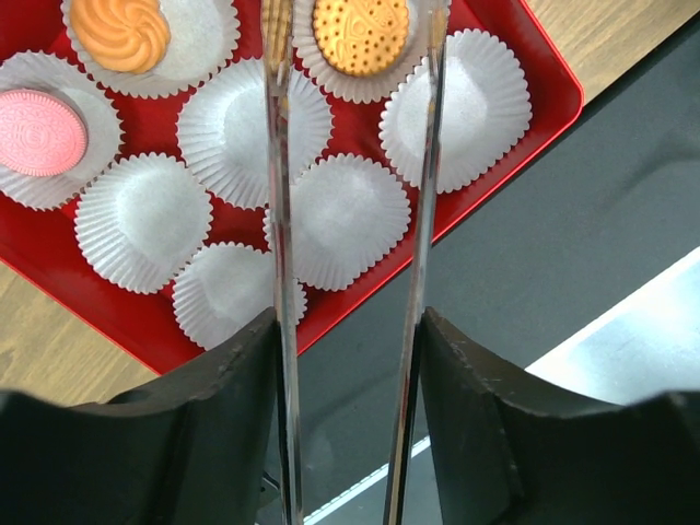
fingertips to the pink cookie at x=42, y=131 (cm) = 19.7
fingertips to the round orange cookie at x=361, y=33 (cm) = 15.0
fingertips to the red box at x=37, y=240 (cm) = 18.4
fingertips to the swirly orange cookie at x=125, y=33 (cm) = 17.7
fingertips to the white paper cup at x=144, y=216 (cm) = 15.8
